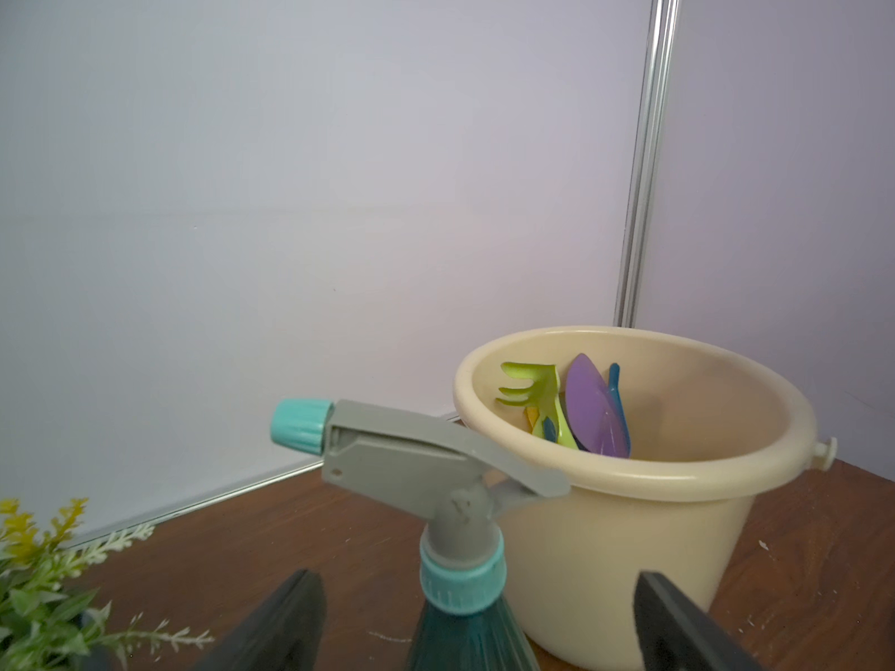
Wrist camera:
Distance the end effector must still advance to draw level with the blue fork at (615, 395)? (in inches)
8.6
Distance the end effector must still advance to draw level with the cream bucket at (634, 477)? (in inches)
2.6
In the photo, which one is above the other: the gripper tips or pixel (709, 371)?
pixel (709, 371)
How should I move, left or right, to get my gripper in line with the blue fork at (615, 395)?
right
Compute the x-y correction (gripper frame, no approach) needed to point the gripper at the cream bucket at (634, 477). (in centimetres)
right by 7.2, then down by 3.1
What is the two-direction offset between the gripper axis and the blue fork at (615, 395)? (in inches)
right by 4.9, then down by 3.4
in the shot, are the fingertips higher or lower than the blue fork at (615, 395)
lower
